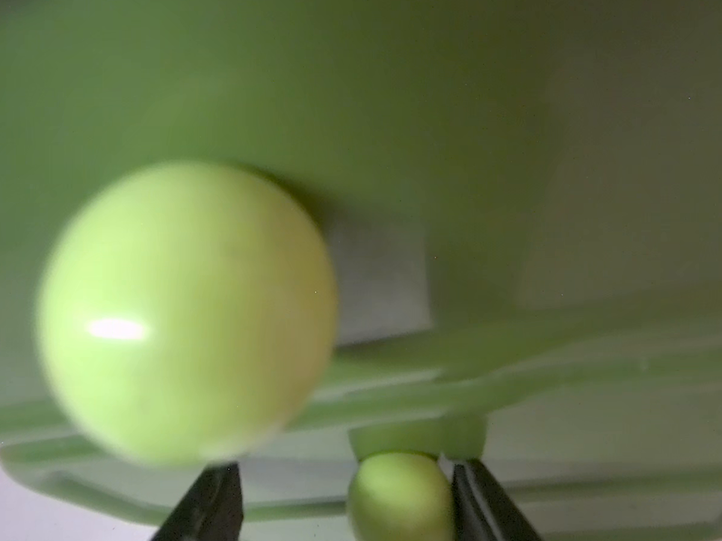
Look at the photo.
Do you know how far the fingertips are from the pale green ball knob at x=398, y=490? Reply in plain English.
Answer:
My estimate: 17 mm.
